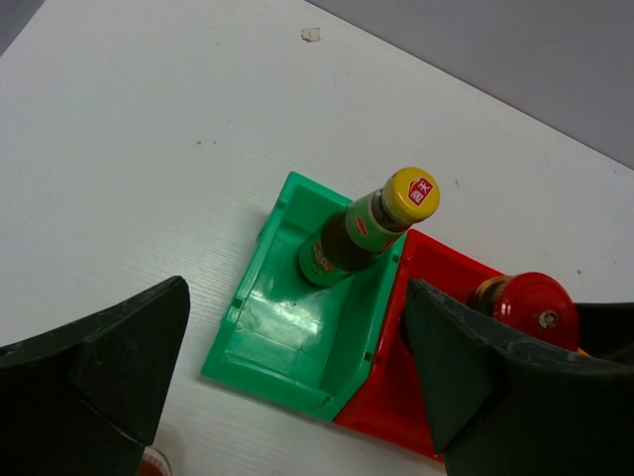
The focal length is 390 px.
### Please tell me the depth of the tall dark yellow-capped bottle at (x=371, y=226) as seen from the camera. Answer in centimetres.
26 cm

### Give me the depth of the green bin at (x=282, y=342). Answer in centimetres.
37 cm

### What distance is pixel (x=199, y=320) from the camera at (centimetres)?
35 cm

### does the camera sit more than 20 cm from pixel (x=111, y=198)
Yes

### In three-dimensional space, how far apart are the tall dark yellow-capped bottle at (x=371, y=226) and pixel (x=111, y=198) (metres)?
0.25 m

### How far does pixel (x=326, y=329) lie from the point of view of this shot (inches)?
15 in

